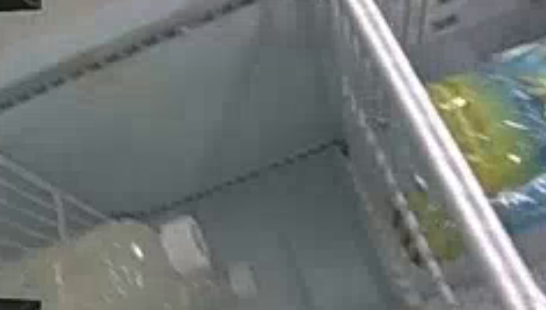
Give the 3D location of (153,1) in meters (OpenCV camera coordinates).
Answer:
(-0.075, -0.097, 0.308)

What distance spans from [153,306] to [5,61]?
184mm

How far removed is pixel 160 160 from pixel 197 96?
10.7cm

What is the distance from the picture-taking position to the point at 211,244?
0.585 metres

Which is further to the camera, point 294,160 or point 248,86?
point 294,160

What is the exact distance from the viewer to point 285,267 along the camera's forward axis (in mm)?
573

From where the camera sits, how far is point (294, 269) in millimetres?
571

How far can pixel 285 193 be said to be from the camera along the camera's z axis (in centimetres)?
59.7

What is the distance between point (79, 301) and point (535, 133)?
24.7cm

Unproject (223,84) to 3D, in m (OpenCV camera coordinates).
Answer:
(-0.041, -0.058, 0.409)

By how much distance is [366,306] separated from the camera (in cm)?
55.0

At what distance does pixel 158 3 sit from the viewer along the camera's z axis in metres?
0.312

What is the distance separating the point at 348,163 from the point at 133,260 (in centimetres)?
35.1

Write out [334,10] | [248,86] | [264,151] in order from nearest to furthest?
[334,10], [248,86], [264,151]

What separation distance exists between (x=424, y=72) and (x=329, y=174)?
0.161 m

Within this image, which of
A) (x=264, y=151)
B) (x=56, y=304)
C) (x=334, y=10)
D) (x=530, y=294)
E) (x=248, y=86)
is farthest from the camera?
(x=264, y=151)

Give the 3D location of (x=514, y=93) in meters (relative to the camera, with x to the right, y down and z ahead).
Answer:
(0.116, -0.030, 0.254)

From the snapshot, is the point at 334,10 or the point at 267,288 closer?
the point at 334,10

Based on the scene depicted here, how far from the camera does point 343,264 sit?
1.858ft

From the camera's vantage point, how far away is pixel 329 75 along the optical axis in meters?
0.448

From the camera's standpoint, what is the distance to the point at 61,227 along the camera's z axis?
1.497 ft

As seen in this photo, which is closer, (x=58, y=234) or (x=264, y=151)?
(x=58, y=234)

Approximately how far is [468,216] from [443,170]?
2.1cm
